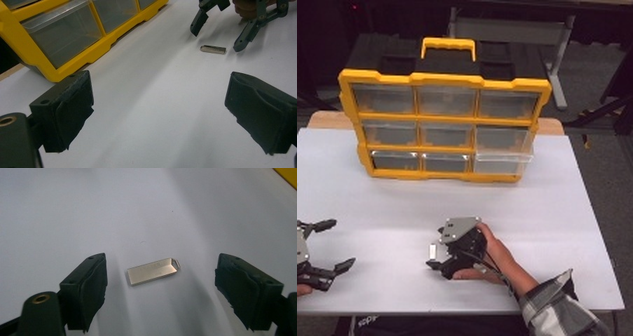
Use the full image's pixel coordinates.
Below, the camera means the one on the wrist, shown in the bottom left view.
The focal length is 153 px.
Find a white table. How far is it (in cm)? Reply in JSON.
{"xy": [105, 210], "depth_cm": 14.2}
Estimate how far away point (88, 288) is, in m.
0.066
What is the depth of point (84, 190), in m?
0.153
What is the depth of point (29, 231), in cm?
12.5
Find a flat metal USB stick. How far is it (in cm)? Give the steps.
Pixel: (153, 271)
Endpoints: (128, 277), (178, 264)
Span in the image = √((178 - 128)² + (277 - 264)²) = 52 px
True span ≈ 4.0 cm
Distance = focal length · true span / span in the image = 153 · 4.0 / 52 = 11.8 cm
